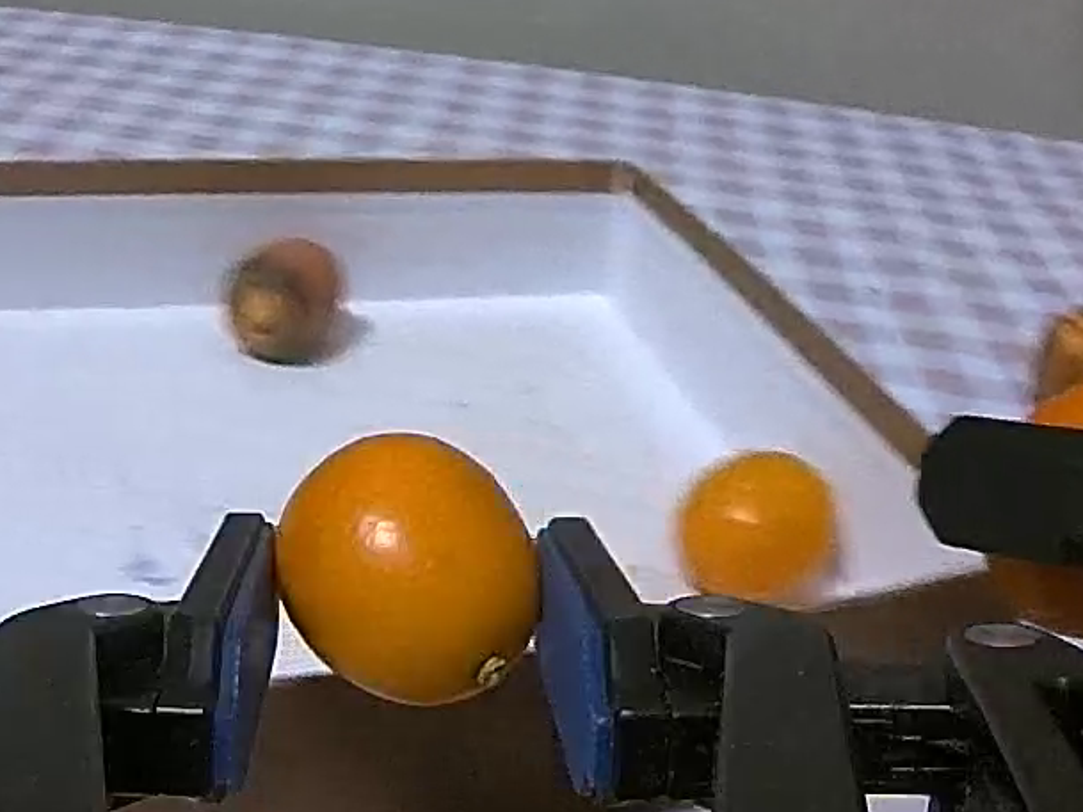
**Question:** With view-space z negative in front of the camera, would the smooth orange citrus fruit at [404, 567] or the brown fruit at [283, 297] have a z of greater magnitude? Answer the brown fruit at [283, 297] or the smooth orange citrus fruit at [404, 567].
**Answer:** the brown fruit

**Question:** After a top-bottom mirror of this image, would the brown fruit at [283, 297] sit in the right or left half?
**Answer:** left

**Question:** If the true camera distance of the smooth orange citrus fruit at [404, 567] were mistakenly recorded as the distance of the brown fruit at [283, 297], would the recorded value for the brown fruit at [283, 297] be too low or too high?
**Answer:** too low

**Question:** To move the brown fruit at [283, 297] farther from the frame's centre, would a left or right pan of the camera help?
**Answer:** right

